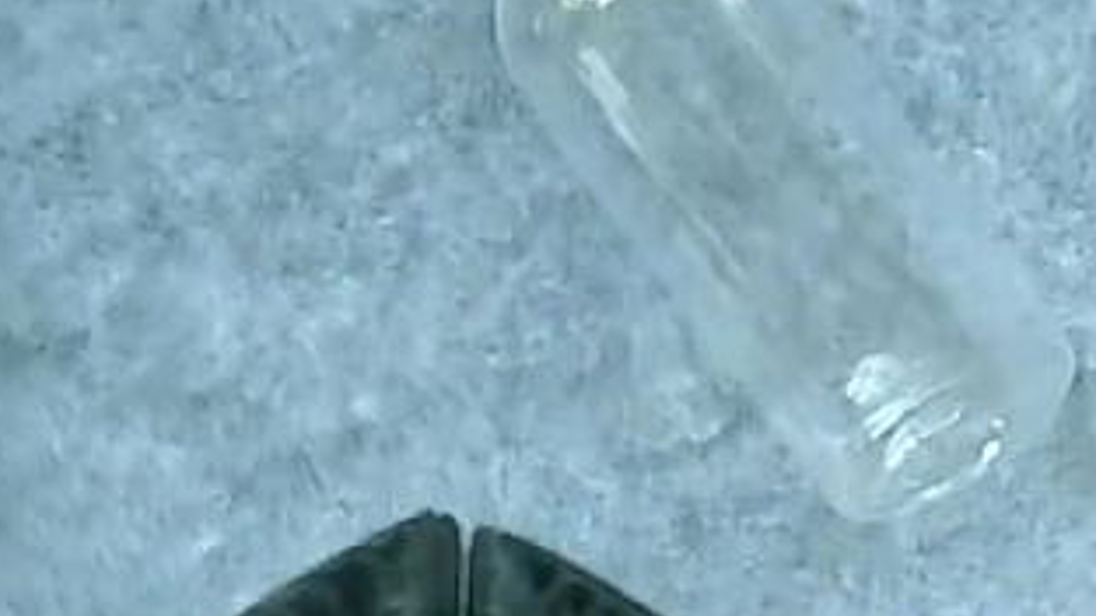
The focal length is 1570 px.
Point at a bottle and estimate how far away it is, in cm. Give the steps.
Pixel: (674, 47)
Opposite edges: (621, 227), (862, 60)
Size in the image = sqrt((862 - 621)**2 + (227 - 60)**2) = 293 px
Physical size ~ 4.5 cm
Distance = focal length * physical size / size in the image = 1570 * 4.5 / 293 = 24.1 cm
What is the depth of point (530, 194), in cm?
24.7
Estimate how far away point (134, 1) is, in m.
0.244
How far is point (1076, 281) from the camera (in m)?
0.244
